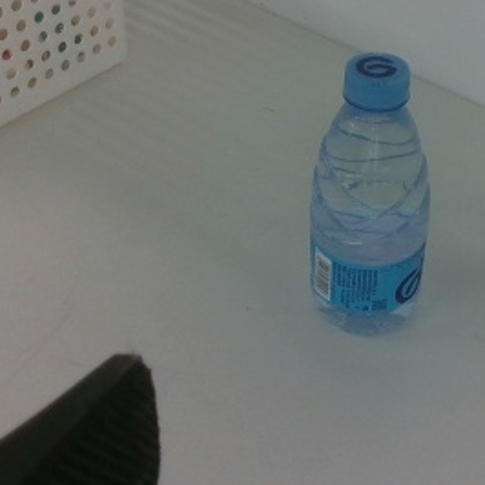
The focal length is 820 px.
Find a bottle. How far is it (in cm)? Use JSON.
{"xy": [369, 192], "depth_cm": 41.1}
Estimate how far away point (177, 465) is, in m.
0.409
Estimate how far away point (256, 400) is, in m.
0.440
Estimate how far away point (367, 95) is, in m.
0.386
